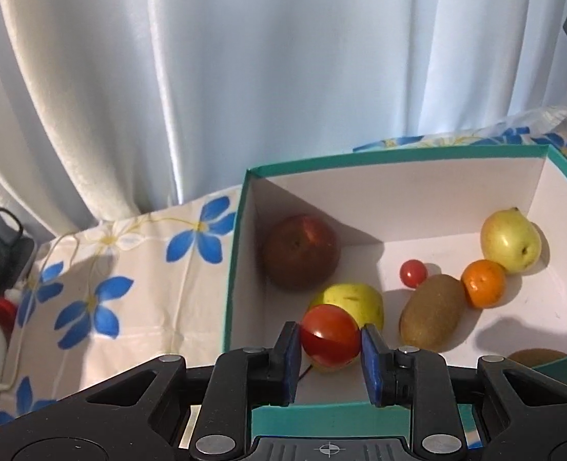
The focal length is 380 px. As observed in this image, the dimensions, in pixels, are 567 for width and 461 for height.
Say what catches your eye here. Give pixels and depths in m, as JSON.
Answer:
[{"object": "kiwi", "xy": [432, 310], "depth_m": 0.271}, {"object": "tiny tomato", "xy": [413, 271], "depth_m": 0.320}, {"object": "yellow pear", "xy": [510, 241], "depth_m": 0.290}, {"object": "dark red apple", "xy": [299, 251], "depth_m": 0.316}, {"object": "yellow fruit", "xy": [358, 300], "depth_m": 0.266}, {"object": "small tomato", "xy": [330, 338], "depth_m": 0.133}]

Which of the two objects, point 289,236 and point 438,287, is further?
point 289,236

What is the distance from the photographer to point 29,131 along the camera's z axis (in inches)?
15.72

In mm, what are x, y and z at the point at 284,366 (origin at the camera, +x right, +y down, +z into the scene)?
(0, 37, 100)

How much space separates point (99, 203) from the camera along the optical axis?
45.3cm

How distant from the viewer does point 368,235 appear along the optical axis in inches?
14.61

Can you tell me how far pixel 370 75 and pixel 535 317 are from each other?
341 millimetres

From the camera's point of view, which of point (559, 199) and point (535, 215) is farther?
point (535, 215)

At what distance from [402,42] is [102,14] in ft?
1.139

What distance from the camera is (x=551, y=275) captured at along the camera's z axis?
30.8cm

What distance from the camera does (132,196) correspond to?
464 millimetres

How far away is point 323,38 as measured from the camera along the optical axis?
0.402 meters

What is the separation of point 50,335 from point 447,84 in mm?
586

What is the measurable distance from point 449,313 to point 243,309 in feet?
0.504

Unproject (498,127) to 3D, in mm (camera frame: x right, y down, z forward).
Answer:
(322, -161, 502)

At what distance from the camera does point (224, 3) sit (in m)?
0.338

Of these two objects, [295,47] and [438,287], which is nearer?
[438,287]

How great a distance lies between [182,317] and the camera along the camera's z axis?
0.351 m
